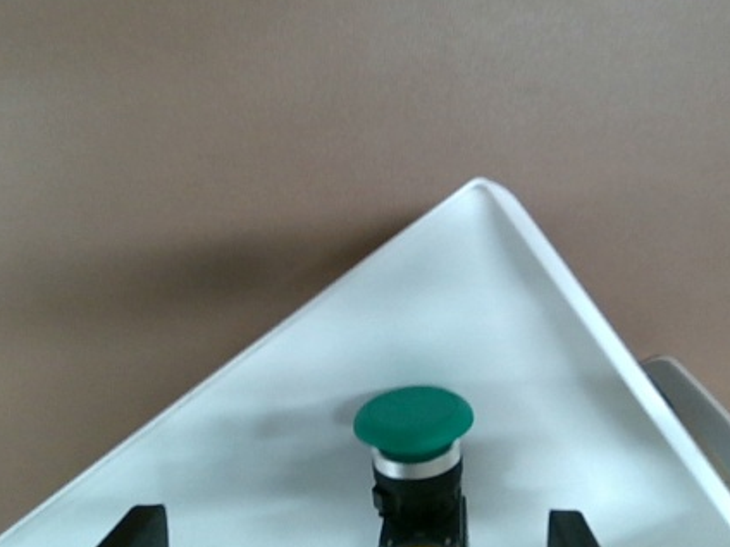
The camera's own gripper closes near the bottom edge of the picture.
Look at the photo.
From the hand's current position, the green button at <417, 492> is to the right.
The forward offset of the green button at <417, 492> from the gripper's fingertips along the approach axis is 4.5 cm.
